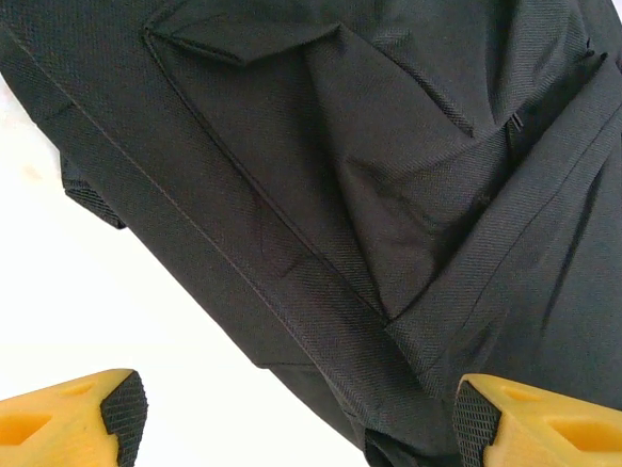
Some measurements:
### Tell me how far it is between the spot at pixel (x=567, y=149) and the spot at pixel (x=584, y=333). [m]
Roughly 0.121 m.

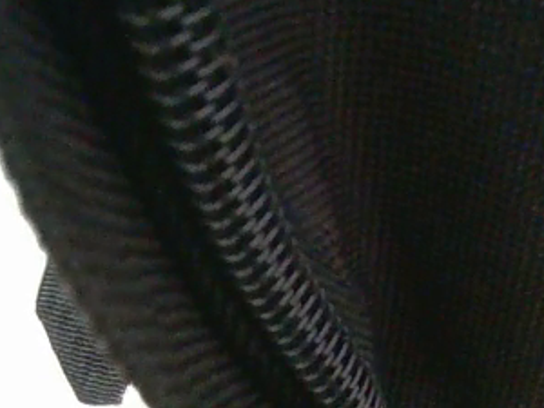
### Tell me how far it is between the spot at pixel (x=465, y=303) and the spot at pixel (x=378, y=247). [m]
Roughly 0.012 m.

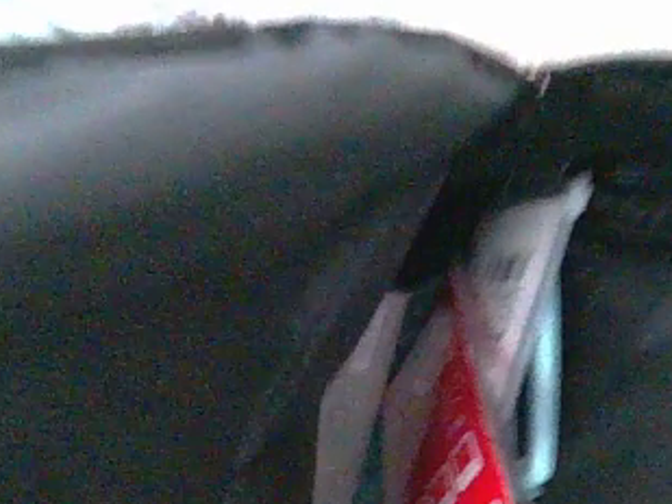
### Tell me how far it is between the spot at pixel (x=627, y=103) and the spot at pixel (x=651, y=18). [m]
Roughly 0.152 m.

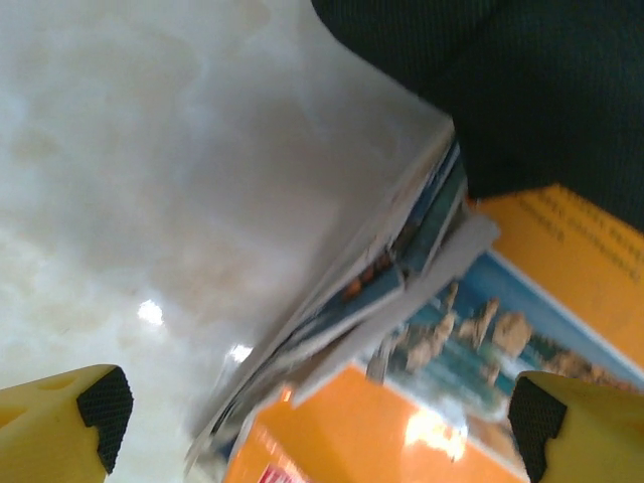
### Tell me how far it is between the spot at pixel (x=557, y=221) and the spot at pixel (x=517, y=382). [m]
Roughly 0.058 m.

